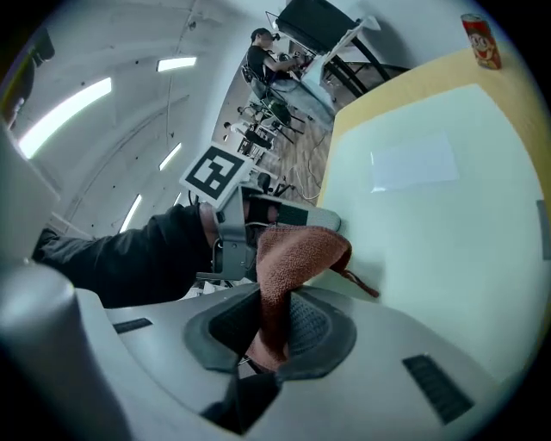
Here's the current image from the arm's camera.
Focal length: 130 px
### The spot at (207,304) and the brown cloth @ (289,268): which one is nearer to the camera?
spot at (207,304)

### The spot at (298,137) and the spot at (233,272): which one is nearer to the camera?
spot at (233,272)

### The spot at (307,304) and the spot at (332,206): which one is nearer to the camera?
spot at (307,304)

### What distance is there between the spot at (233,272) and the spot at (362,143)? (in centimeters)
24.1

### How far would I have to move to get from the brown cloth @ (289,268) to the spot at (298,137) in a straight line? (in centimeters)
302.3

